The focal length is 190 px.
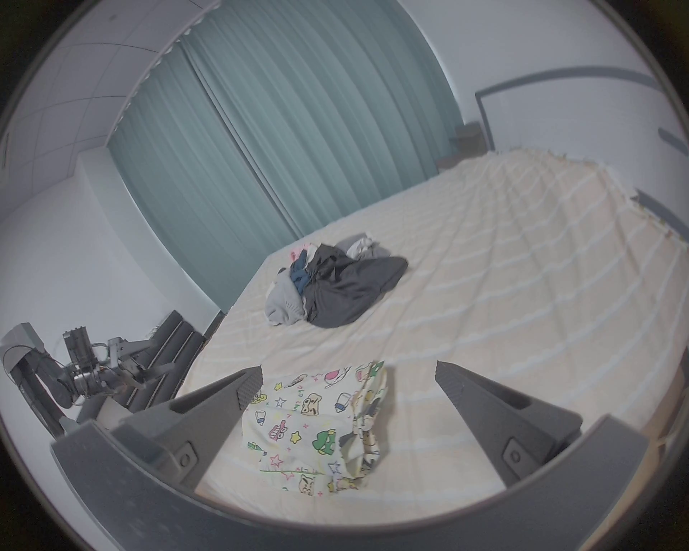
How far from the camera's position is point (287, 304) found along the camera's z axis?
0.594m

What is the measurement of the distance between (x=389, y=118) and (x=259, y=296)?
5.077ft

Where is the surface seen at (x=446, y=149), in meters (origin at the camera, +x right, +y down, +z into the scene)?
(0.873, -1.074, 1.279)

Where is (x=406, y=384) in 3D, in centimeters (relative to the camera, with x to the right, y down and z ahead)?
(10.7, 18.7, 28.3)

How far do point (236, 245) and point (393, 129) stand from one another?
1.840m

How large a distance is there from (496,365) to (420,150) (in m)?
1.617

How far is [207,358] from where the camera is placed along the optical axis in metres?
0.696

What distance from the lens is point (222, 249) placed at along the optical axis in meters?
1.835

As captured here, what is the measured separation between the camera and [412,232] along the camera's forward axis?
2.195ft

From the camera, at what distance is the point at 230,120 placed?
110.1 cm

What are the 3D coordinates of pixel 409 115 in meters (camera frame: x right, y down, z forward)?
(0.507, -1.245, 1.121)

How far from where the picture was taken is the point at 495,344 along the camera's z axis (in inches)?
9.81

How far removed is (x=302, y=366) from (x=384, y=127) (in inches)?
63.30

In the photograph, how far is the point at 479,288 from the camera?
343 mm

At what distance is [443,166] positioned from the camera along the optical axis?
1291 millimetres

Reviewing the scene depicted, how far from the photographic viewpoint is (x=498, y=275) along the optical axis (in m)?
0.335

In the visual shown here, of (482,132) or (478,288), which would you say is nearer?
(478,288)

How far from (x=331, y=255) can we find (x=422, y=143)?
1418 millimetres

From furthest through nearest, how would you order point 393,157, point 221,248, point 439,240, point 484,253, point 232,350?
point 221,248 > point 393,157 > point 232,350 > point 439,240 > point 484,253

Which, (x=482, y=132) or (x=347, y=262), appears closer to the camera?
(x=347, y=262)

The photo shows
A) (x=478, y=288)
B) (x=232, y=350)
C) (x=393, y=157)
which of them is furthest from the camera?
(x=393, y=157)

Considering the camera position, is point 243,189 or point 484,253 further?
point 243,189

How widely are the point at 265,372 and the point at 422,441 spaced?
426 millimetres
